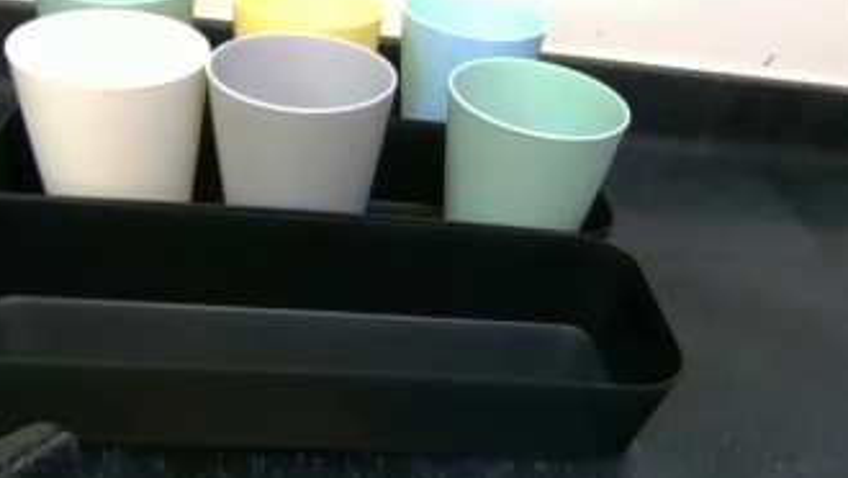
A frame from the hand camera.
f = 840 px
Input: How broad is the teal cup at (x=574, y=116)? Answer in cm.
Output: 6.6 cm
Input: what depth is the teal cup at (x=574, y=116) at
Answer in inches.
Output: 14.3 in
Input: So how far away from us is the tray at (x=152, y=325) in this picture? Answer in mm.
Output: 321 mm
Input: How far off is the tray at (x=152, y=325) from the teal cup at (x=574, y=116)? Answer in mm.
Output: 195 mm
